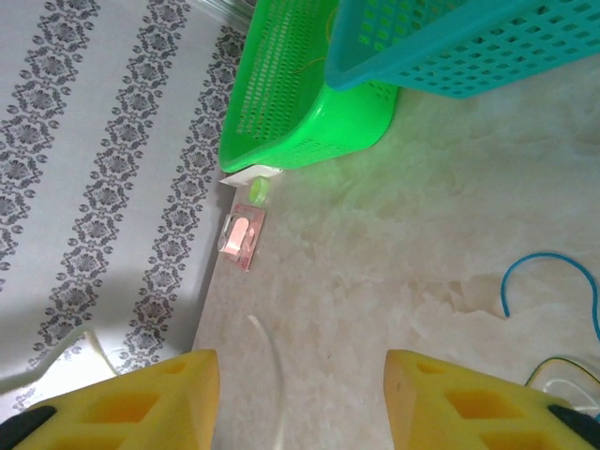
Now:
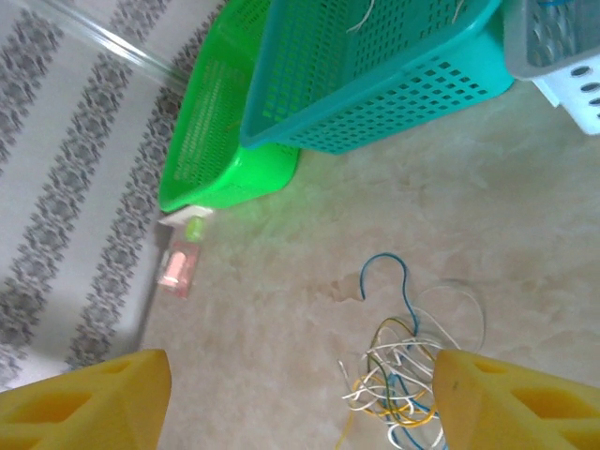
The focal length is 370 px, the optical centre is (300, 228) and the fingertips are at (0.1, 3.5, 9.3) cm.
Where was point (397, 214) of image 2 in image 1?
[575, 191]
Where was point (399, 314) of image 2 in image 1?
[580, 354]
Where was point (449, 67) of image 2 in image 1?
out of view
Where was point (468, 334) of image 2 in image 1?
out of view
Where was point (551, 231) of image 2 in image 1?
out of view
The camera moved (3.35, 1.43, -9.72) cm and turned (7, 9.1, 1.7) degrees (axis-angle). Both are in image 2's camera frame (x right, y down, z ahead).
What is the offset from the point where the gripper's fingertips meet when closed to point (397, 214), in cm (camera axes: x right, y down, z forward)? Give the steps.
Same point in image 1: (575, 191)
Lens distortion: small
With the camera's turn undone = (575, 191) rotated by (-7, -9.1, -1.7) degrees = (491, 231)
Disparity in x = 491 − 397 = 94 px
Pixels from centre = 491 − 300 = 191 px
Depth = (focal length × move right − pixels from centre × move ahead) / disparity = (370 × 3.35 − 191 × (-9.72)) / 94 = (1239.5 − (-1856.52)) / 94 = 3096.02 / 94 = 32.9 cm
Right of the camera = (x − centre x) × depth / focal length = (397 − 300) × 32.9 / 370 = 8.6 cm
Down from the camera = (y − centre y) × depth / focal length = (214 − 228) × 32.9 / 370 = -1.2 cm
From the fingertips = (right, down, depth) − fingertips = (8.6, -1.2, 32.9) − (0.1, 3.5, 9.3) = (8.5, -4.7, 23.6) cm
If I closed now, would that point be between the fingertips? no
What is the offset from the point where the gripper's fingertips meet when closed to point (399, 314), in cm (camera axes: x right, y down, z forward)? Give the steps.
Same point in image 1: (580, 354)
Lens distortion: small
With the camera's turn undone = (580, 354) rotated by (-7, -9.1, -1.7) degrees = (511, 384)
Disparity in x = 511 − 399 = 112 px
Pixels from centre = 511 − 300 = 211 px
Depth = (focal length × move right − pixels from centre × move ahead) / disparity = (370 × 3.35 − 211 × (-9.72)) / 112 = (1239.5 − (-2050.92)) / 112 = 3290.42 / 112 = 29.4 cm
Right of the camera = (x − centre x) × depth / focal length = (399 − 300) × 29.4 / 370 = 7.9 cm
Down from the camera = (y − centre y) × depth / focal length = (314 − 228) × 29.4 / 370 = 6.8 cm
From the fingertips = (right, down, depth) − fingertips = (7.9, 6.8, 29.4) − (0.1, 3.5, 9.3) = (7.8, 3.3, 20.1) cm
If I closed now, would that point be between the fingertips? no
